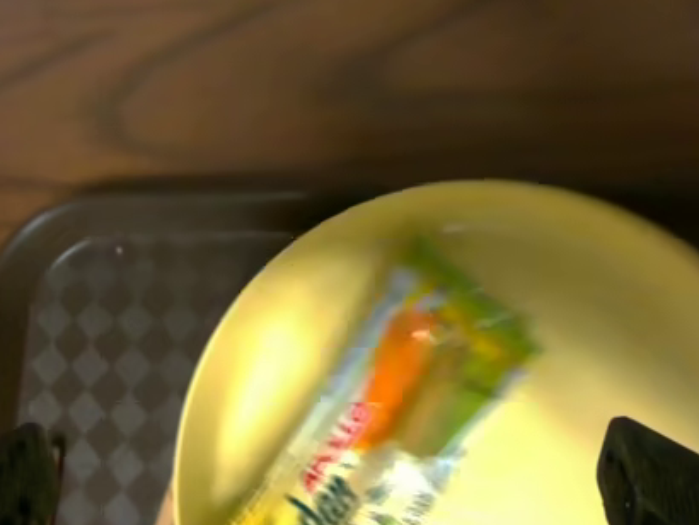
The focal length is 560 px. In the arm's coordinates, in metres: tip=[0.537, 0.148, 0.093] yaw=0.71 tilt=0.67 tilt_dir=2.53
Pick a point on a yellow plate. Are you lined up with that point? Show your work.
Yellow plate: at (667, 355)
Going straight down, the gripper lands at: (365, 437)
Offset right in the image ≈ 0.090 m
Offset up in the image ≈ 0.025 m
Image right, in the arm's axes = (cos(yaw), sin(yaw)) = (cos(0.71), sin(0.71)) = (0.758, 0.652)
Image up, in the arm's axes = (-sin(yaw), cos(yaw)) = (-0.652, 0.758)
Move = offset right × image right + offset up × image up = 0.090 × (0.758, 0.652) + 0.025 × (-0.652, 0.758) = (0.052, 0.078) m
Target = tip + move = (0.537, 0.148) + (0.052, 0.078) = (0.589, 0.226) m
Length of the move = √(0.052² + 0.078²) = 0.094 m
Lined up (within 0.02 m)? 0.094 ≥ 0.02, so no
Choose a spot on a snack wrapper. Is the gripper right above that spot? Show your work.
Snack wrapper: at (326, 522)
Going straight down, the gripper lands at: (365, 437)
Offset right in the image ≈ -0.012 m
Offset up in the image ≈ -0.026 m
Image right, in the arm's axes = (cos(yaw), sin(yaw)) = (cos(0.71), sin(0.71)) = (0.758, 0.652)
Image up, in the arm's axes = (-sin(yaw), cos(yaw)) = (-0.652, 0.758)
Move = offset right × image right + offset up × image up = -0.012 × (0.758, 0.652) + (-0.026) × (-0.652, 0.758) = (0.008, -0.028) m
Target = tip + move = (0.537, 0.148) + (0.008, -0.028) = (0.545, 0.120) m
Length of the move = √(0.008² + (-0.028)²) = 0.029 m
Lined up (within 0.02 m)? 0.029 ≥ 0.02, so no
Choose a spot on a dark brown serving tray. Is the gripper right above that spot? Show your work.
Dark brown serving tray: at (113, 282)
Going straight down, the gripper lands at: (365, 437)
Offset right in the image ≈ -0.097 m
Offset up in the image ≈ 0.054 m
Image right, in the arm's axes = (cos(yaw), sin(yaw)) = (cos(0.71), sin(0.71)) = (0.758, 0.652)
Image up, in the arm's axes = (-sin(yaw), cos(yaw)) = (-0.652, 0.758)
Move = offset right × image right + offset up × image up = -0.097 × (0.758, 0.652) + 0.054 × (-0.652, 0.758) = (-0.109, -0.022) m
Target = tip + move = (0.537, 0.148) + (-0.109, -0.022) = (0.428, 0.126) m
Length of the move = √((-0.109)² + (-0.022)²) = 0.111 m
Lined up (within 0.02 m)? 0.111 ≥ 0.02, so no
